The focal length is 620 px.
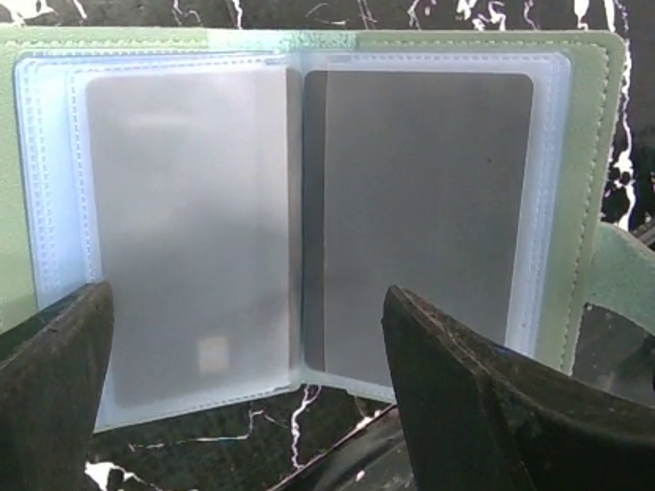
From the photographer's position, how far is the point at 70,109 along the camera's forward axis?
0.438ft

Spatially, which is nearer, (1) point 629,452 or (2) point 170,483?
(1) point 629,452

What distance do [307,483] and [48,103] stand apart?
0.514 feet

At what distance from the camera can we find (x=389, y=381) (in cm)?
17.4

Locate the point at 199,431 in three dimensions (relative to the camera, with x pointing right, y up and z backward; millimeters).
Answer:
(-39, -56, -183)

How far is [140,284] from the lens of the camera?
15.2 cm

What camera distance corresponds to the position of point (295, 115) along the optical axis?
0.16 m

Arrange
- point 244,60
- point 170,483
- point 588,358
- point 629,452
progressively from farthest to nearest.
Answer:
point 588,358 → point 170,483 → point 244,60 → point 629,452

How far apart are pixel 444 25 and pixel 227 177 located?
8.7cm

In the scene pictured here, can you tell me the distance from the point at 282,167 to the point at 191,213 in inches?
1.07

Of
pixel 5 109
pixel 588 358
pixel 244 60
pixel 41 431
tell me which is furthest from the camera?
pixel 588 358

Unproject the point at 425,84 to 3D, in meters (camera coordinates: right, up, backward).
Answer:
(0.023, 0.039, -0.149)

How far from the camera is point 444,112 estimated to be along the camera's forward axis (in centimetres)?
14.9

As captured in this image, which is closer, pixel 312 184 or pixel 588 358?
pixel 312 184

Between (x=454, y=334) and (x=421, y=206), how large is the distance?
52mm

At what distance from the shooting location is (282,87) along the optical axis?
157 millimetres

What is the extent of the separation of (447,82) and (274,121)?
4.3 centimetres

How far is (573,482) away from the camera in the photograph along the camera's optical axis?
0.215 feet

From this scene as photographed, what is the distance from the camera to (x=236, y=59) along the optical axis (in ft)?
0.50

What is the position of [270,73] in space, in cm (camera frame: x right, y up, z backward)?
(-1.5, 4.4, -15.5)

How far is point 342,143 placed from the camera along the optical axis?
0.526 feet

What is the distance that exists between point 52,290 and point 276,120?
0.229ft

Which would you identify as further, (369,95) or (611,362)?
(611,362)
